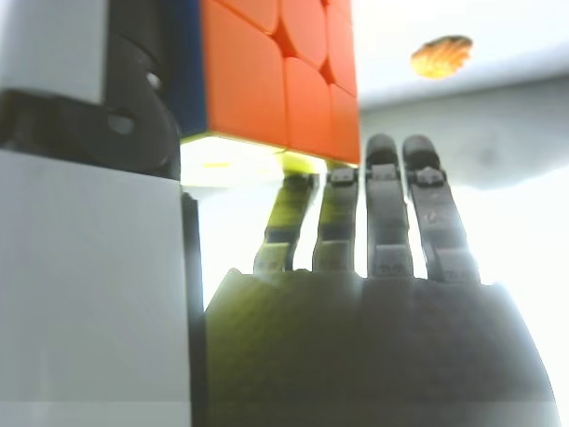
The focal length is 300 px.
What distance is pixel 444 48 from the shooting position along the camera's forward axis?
207 mm

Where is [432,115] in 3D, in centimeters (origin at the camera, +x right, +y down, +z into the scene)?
(18.9, -12.6, 35.9)

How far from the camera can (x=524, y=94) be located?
0.30 metres

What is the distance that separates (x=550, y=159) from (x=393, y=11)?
26.6cm

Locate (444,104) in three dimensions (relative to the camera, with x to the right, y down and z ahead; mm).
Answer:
(200, -136, 350)

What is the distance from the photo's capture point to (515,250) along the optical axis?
12.88 inches

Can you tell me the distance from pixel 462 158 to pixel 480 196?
5.1 centimetres

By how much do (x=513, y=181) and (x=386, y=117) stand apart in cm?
17.5

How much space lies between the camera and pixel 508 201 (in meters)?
0.33

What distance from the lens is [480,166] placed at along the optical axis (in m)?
0.34

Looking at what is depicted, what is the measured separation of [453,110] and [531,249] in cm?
19.1

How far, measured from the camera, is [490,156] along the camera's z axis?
33.2 centimetres

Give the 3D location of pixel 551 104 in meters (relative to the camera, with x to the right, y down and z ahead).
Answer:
(0.290, -0.119, 0.288)

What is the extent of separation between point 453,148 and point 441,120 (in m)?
0.04

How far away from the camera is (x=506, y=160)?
0.32 metres

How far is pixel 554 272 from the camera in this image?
0.30 m

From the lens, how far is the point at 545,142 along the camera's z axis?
0.30 m
